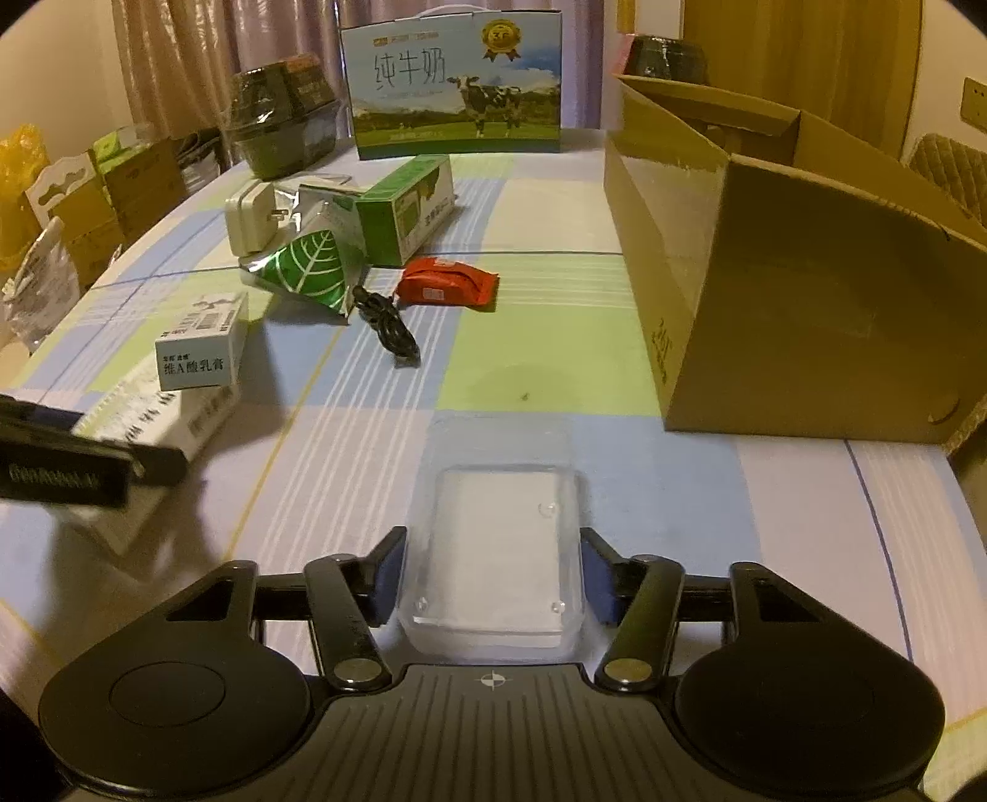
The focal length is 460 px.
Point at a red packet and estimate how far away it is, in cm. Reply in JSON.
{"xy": [433, 279], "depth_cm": 28.2}
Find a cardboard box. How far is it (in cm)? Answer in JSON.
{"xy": [467, 82], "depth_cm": 45.3}
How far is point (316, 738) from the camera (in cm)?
4.3
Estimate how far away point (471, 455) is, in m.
0.204
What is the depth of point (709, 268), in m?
0.145
